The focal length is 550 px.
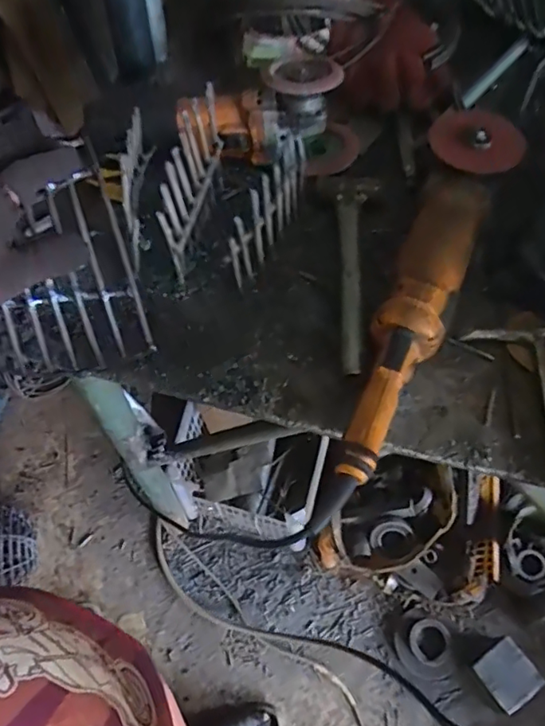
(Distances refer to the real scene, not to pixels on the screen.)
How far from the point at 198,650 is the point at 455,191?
3.513ft

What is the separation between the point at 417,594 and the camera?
3.821ft

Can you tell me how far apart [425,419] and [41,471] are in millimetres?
1181

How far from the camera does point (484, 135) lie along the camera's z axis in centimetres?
51.5

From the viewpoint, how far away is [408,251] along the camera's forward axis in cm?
50.4

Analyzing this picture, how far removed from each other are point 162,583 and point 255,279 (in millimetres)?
940

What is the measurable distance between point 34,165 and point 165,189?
0.105 m

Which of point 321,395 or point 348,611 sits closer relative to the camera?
point 321,395

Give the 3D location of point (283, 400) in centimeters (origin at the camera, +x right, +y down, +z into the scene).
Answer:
(0.9, 3.3, 47.9)

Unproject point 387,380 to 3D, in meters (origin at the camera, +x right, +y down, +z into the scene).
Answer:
(0.093, 0.014, 0.439)

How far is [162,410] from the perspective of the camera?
44.79 inches

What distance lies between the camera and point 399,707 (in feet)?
3.617

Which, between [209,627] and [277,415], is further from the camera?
[209,627]

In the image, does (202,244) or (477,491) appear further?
(477,491)

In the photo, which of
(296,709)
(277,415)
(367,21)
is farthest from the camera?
(296,709)

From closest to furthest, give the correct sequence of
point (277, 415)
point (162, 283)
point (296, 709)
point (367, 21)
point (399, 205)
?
1. point (277, 415)
2. point (162, 283)
3. point (399, 205)
4. point (367, 21)
5. point (296, 709)

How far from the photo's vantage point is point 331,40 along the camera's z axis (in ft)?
2.201

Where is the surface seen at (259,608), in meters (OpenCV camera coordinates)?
(-0.029, 0.544, 1.207)

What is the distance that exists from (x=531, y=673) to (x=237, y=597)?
60.2 centimetres

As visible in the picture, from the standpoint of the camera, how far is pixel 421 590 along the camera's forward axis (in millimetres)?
1162

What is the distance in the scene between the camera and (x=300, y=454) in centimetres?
122.6

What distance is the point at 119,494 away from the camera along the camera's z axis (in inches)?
52.94

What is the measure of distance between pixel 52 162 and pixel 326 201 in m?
0.291
